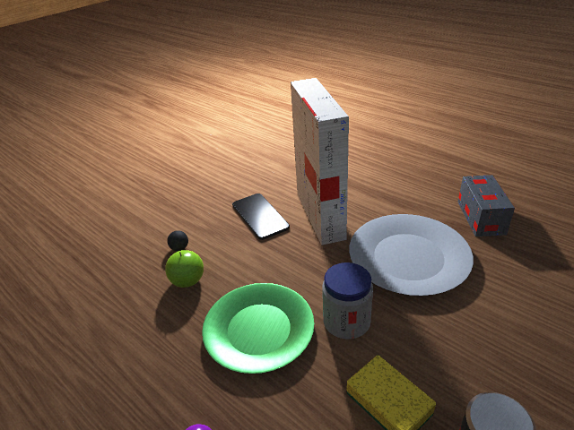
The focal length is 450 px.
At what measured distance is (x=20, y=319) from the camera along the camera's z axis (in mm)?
825

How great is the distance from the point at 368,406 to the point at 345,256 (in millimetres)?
327

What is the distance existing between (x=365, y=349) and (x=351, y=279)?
12.0 cm

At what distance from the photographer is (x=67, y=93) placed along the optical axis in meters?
1.704

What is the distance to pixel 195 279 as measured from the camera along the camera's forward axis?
0.835 metres

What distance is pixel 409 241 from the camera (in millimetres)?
917

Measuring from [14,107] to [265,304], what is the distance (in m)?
1.367

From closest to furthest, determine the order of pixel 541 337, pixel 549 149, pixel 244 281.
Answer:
pixel 541 337, pixel 244 281, pixel 549 149

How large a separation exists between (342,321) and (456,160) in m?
0.638

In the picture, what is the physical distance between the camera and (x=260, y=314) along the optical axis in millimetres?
791

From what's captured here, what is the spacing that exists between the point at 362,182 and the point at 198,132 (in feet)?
1.827

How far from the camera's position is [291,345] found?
0.729m

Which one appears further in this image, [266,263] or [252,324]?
[266,263]

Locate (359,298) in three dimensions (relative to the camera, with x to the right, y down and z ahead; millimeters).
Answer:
(109, 127, 687)

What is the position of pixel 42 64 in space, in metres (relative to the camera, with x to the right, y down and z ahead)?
(-1.079, -0.663, 1.999)

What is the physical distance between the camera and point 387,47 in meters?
1.880

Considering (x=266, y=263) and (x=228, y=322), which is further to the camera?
(x=266, y=263)

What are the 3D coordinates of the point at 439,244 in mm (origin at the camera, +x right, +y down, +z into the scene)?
(303, 58, 903)

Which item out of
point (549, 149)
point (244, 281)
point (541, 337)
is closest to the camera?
point (541, 337)

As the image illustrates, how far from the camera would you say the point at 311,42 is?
78.84 inches

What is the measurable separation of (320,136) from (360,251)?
0.819ft

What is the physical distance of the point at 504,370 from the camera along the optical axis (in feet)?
2.234

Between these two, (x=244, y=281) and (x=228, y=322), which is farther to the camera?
(x=244, y=281)
